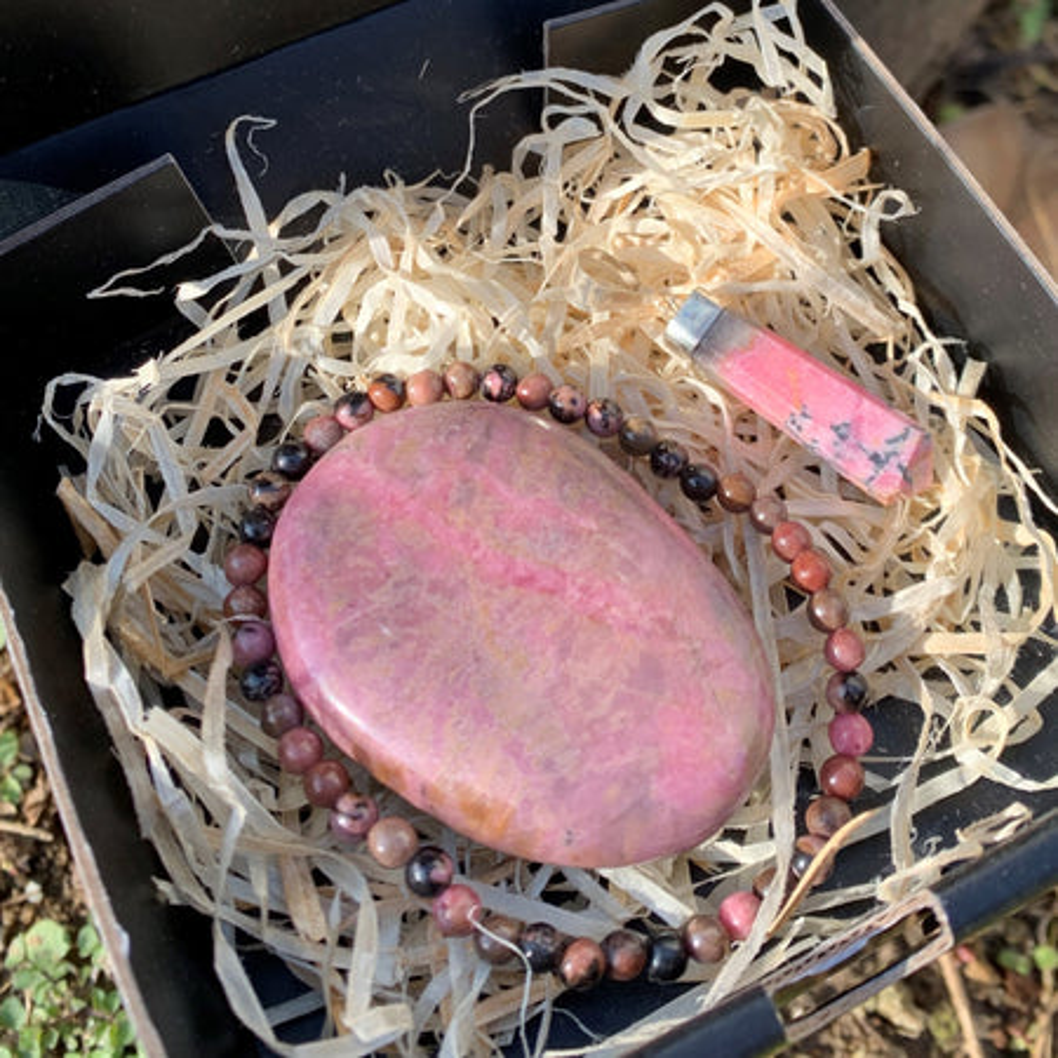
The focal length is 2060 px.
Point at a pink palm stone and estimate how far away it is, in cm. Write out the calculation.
Pixel: (518, 638)
Endpoints: (306, 478), (739, 802)
Span in pixels = sqrt((739 - 306)^2 + (802 - 478)^2) = 541 px
Real span: about 5.4 cm
Depth = focal length * real span / span in pixels = 2060 * 5.4 / 541 = 20.6 cm
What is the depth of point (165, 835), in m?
0.21
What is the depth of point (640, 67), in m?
0.24
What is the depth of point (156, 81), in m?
0.24
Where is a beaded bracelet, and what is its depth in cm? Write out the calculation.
Pixel: (403, 833)
Endpoints: (271, 466), (821, 880)
Span in pixels = sqrt((821 - 271)^2 + (880 - 466)^2) = 688 px
Real span: about 7.1 cm
Depth = focal length * real span / span in pixels = 2060 * 7.1 / 688 = 21.3 cm
